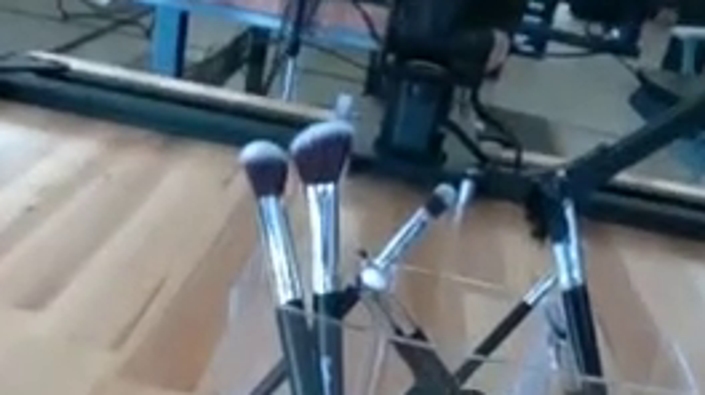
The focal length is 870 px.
| the surface at (530, 4) ↔ the brushes seen at (319, 254) distance | 23.0 centimeters |
| less depth (the brushes seen at (319, 254) vs the surface at (530, 4)) | The brushes seen at (319, 254) |
| depth at the surface at (660, 214) | 74.6 centimeters |
| estimated depth of the surface at (615, 276) | 63.3 centimeters |
